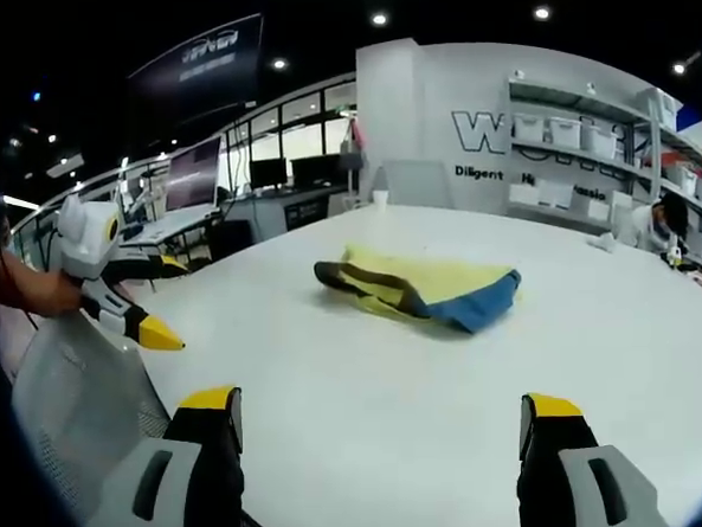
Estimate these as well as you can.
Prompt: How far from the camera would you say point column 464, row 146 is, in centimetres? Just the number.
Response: 227.2

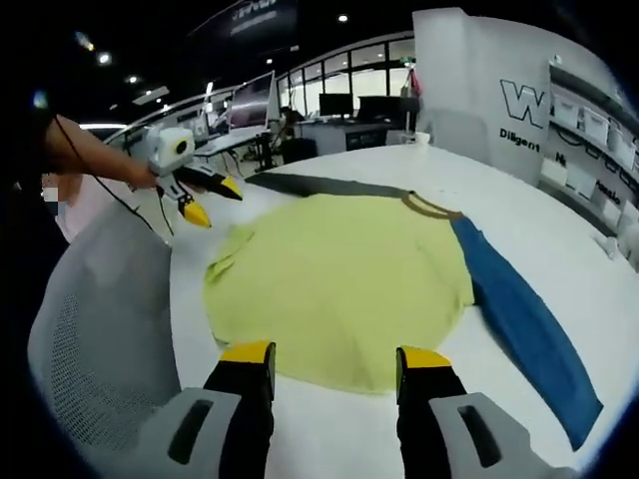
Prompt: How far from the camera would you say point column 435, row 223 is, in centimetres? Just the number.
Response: 33.3

